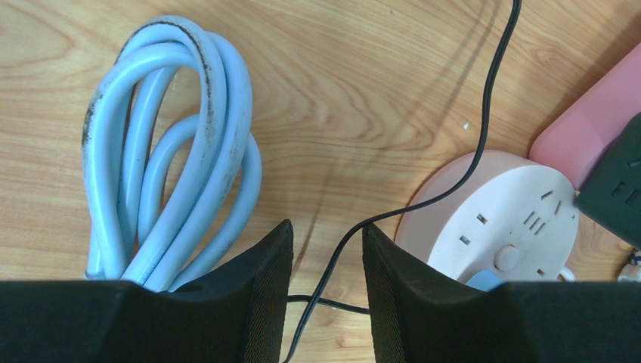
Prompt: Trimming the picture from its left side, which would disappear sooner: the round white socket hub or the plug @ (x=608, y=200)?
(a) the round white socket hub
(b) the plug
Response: (a)

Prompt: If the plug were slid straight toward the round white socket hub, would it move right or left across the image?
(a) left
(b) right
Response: (a)

